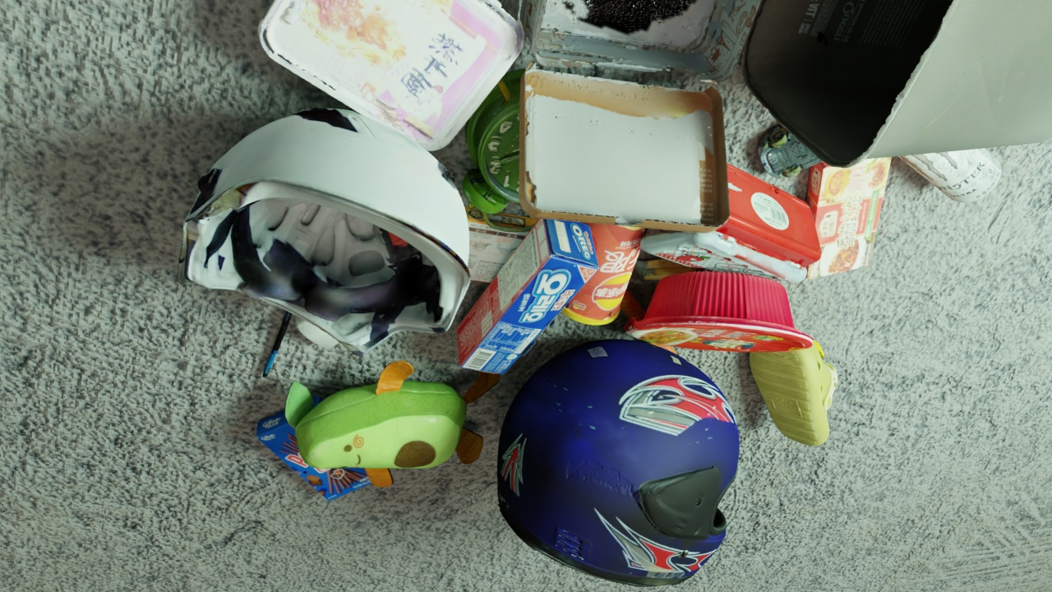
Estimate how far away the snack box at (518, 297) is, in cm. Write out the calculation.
Opposite edges: (586, 224), (462, 366)
Real size across the line of sight ≈ 19.1 cm
Apparent size = √((586 − 462)² + (366 − 224)²) = 189 px
Focal length ≈ 750 px
Depth = focal length × real size / apparent size = 750 × 19.1 / 189 = 75.8 cm
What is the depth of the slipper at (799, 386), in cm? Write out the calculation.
Opposite edges: (815, 340), (814, 446)
Real size across the line of sight ≈ 13.5 cm
Apparent size = √((815 − 814)² + (446 − 340)²) = 106 px
Depth = focal length × real size / apparent size = 750 × 13.5 / 106 = 95.5 cm
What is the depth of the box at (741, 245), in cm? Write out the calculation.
Opposite edges: (651, 233), (800, 282)
Real size across the line of sight ≈ 15.9 cm
Apparent size = √((800 − 651)² + (282 − 233)²) = 157 px
Depth = focal length × real size / apparent size = 750 × 15.9 / 157 = 76.0 cm
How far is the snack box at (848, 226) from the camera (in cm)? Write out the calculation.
Opposite edges: (822, 163), (822, 277)
Real size across the line of sight ≈ 12.4 cm
Apparent size = 277 − 163 = 114 px
Depth = focal length × real size / apparent size = 750 × 12.4 / 114 = 81.6 cm
